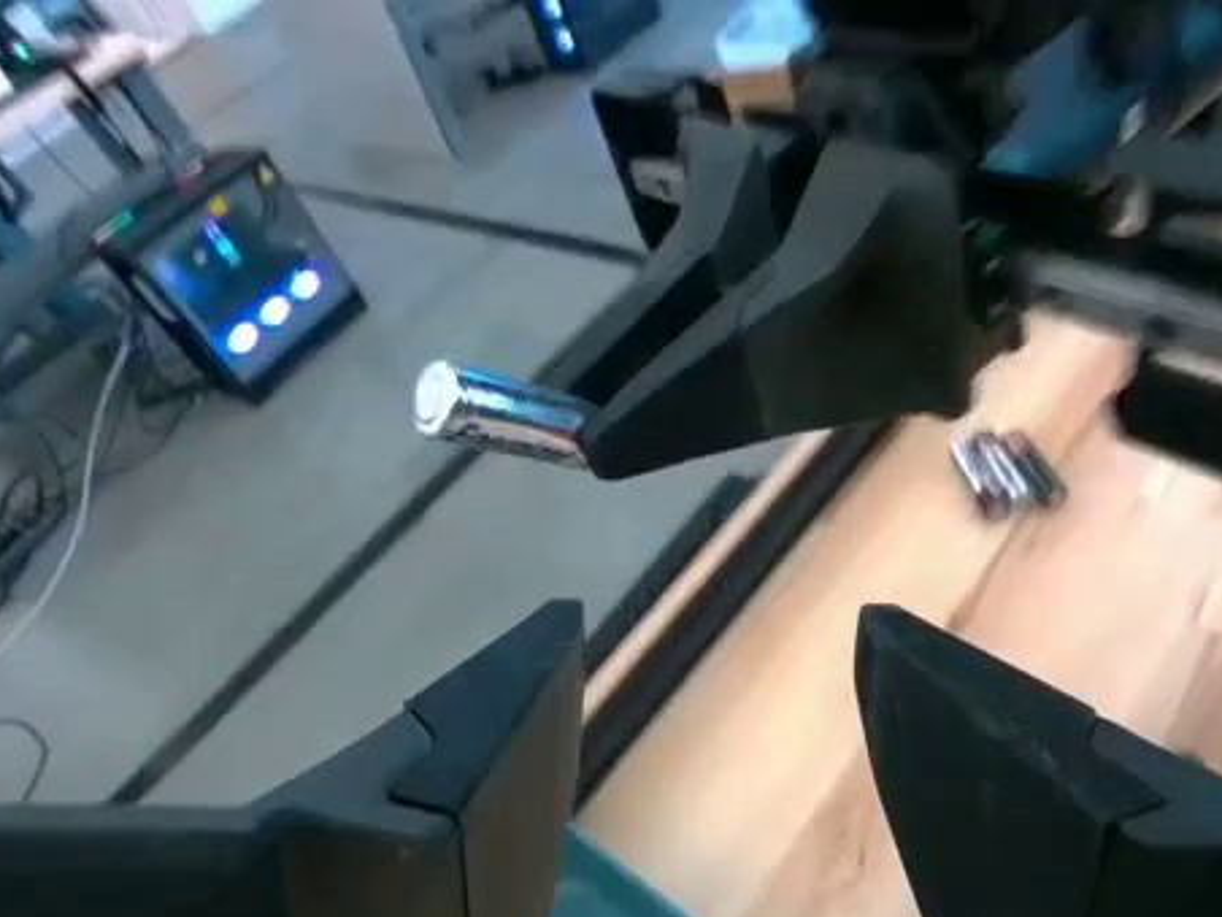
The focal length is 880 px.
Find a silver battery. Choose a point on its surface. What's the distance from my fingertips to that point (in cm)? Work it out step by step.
Where the fingertips would meet: at (731, 648), depth ≈ 11.0 cm
Silver battery: at (487, 409), depth ≈ 15.4 cm
Forward = object depth - fingertip depth = 15.4 - 11.0 = 4.4 cm
Right of the fingertips ≈ -3.8 cm
Down from the fingertips ≈ -3.4 cm
Distance = sqrt(forward^2 + right^2 + down^2) = sqrt(4.4^2 + (-3.8)^2 + (-3.4)^2) = 6.7 cm
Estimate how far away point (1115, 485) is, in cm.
45.5
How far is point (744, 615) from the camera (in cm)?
47.3
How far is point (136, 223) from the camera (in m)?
2.274
